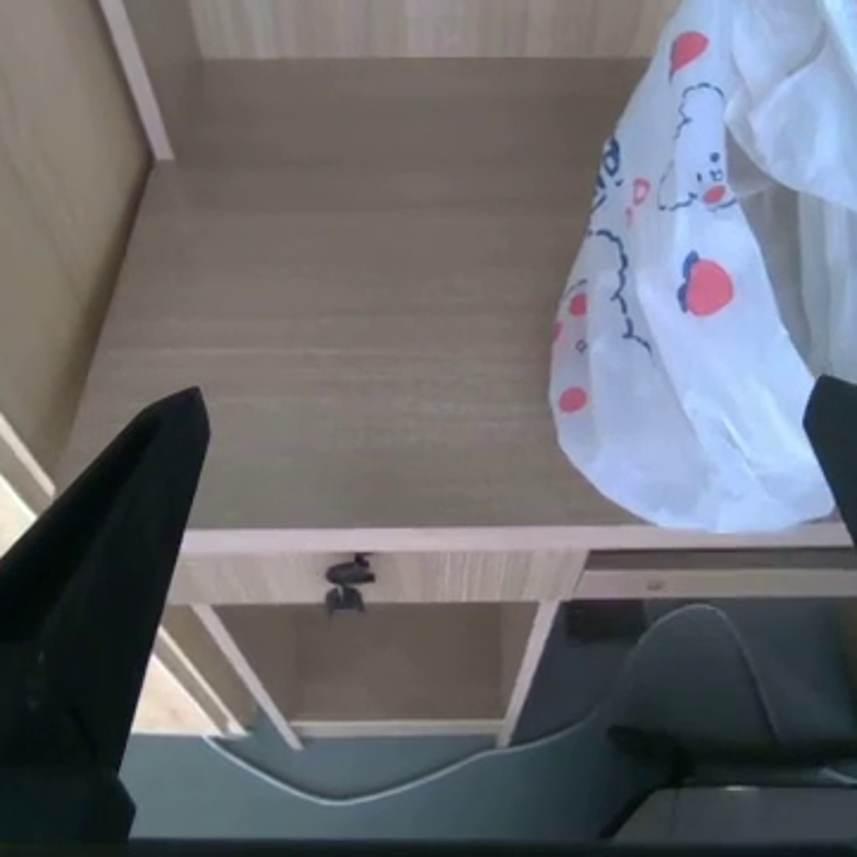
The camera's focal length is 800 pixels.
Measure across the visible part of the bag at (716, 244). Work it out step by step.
Actual size ~ 25.4 cm
Opposite edges: (650, 67), (818, 515)
Apparent size = sqrt((818 - 650)**2 + (515 - 67)**2) = 478 px
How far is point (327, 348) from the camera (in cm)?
52.3
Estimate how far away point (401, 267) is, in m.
0.566
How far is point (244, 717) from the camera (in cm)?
104.4
